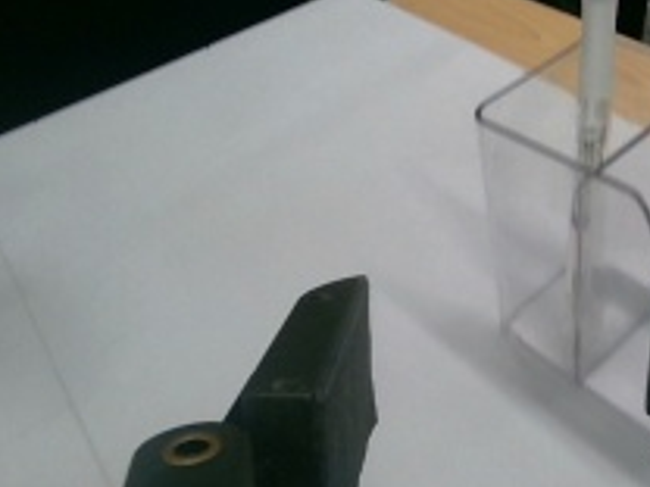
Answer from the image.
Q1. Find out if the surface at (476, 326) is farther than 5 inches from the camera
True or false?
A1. True

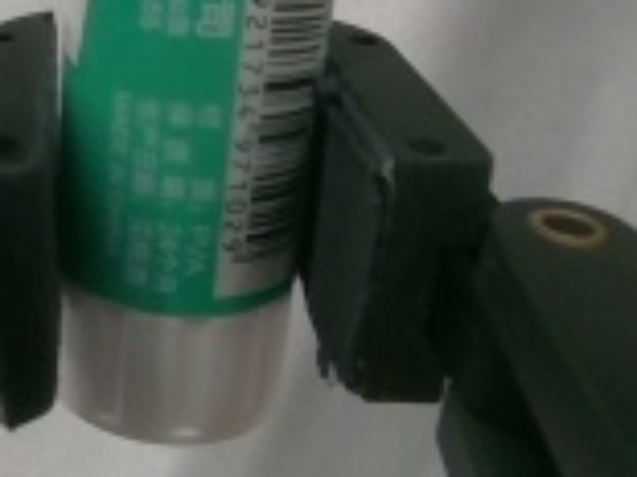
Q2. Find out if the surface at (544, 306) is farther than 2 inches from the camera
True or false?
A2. True

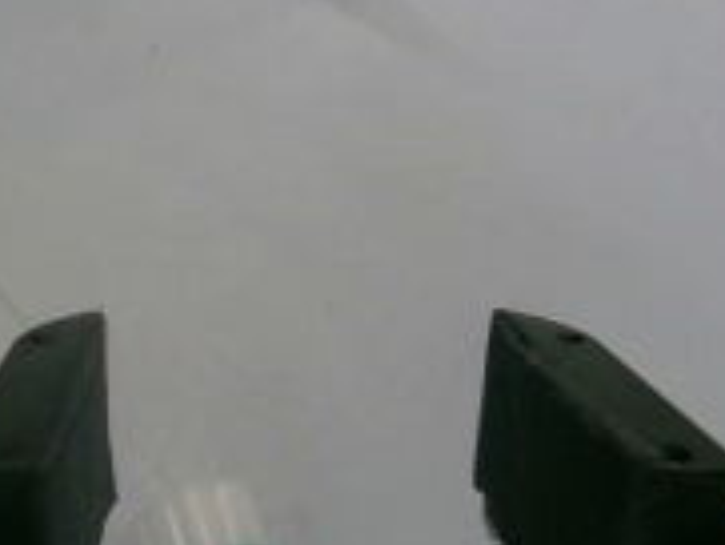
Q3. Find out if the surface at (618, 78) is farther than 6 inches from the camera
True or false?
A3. True

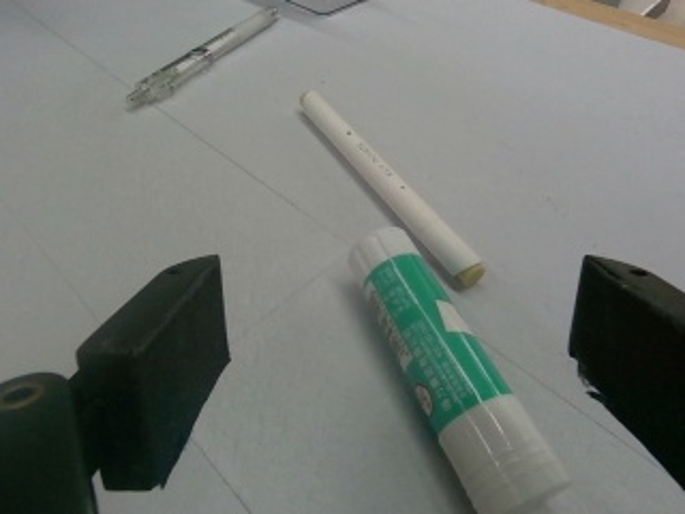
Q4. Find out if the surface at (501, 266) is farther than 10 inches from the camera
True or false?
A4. False

